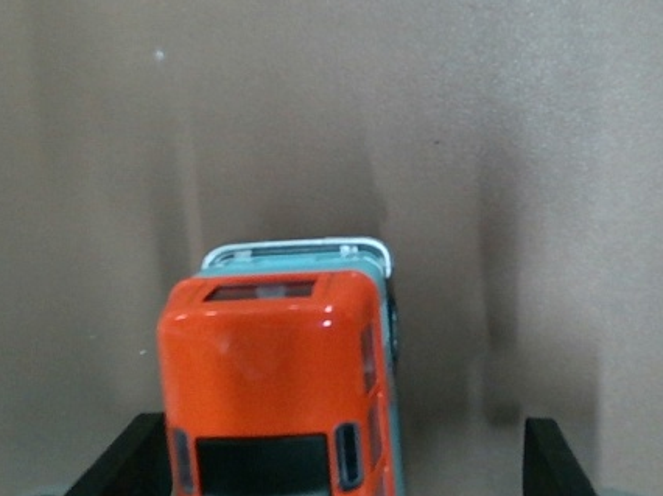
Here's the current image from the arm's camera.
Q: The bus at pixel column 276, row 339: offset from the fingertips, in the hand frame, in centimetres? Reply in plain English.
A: You'd move 1 centimeter to the left, 4 centimeters up and 5 centimeters back.
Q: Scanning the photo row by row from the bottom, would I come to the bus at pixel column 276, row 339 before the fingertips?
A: No.
